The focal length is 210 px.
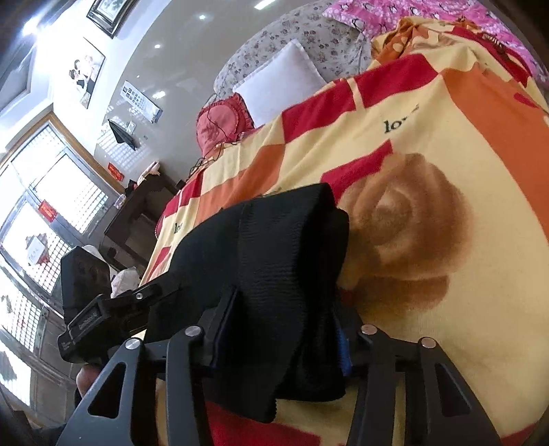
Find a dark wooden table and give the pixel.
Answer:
[134,216]

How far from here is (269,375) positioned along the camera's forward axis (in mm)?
81

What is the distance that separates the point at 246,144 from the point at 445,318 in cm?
37.4

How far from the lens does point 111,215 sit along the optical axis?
1.967 m

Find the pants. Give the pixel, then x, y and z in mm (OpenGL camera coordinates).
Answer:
(274, 260), at (0, -19, -105)

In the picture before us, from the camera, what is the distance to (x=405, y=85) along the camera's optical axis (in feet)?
0.616

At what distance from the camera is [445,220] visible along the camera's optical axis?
0.321 ft

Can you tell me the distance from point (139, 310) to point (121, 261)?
7.511 ft

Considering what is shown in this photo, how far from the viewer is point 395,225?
0.123 metres

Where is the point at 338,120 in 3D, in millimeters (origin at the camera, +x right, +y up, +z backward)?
(82, 134, -243)

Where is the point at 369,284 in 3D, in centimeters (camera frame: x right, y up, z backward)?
(5.5, -3.5, -11.0)

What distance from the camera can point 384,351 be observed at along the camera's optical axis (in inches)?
2.30

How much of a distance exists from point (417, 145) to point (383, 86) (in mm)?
129

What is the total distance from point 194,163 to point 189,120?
1.381 feet

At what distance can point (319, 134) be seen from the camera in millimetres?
259

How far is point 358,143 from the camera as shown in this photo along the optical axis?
0.209m

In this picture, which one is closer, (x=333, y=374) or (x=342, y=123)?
(x=333, y=374)

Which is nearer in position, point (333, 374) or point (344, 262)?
point (333, 374)

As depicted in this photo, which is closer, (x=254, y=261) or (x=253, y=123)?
(x=254, y=261)
